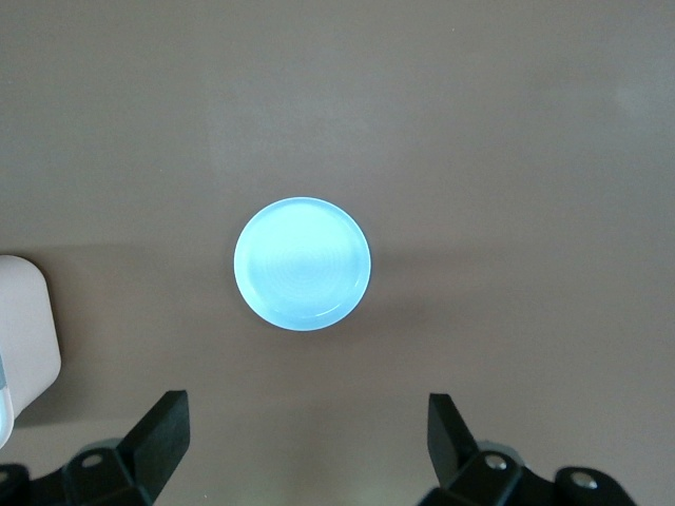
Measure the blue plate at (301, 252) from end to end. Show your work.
True size: about 18.5 cm
Edge pixels: (234, 264), (370, 264)
Size in pixels = 370 - 234 = 136 px
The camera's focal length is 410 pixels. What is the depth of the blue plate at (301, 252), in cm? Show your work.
Distance from the camera = focal length * true size / size in pixels = 410 * 18.5 / 136 = 55.8 cm
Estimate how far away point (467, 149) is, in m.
0.557
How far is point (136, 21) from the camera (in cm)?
51.3
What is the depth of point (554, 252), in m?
0.586
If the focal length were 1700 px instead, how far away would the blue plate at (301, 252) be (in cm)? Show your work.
Distance from the camera = focal length * true size / size in pixels = 1700 * 18.5 / 136 = 231.2 cm
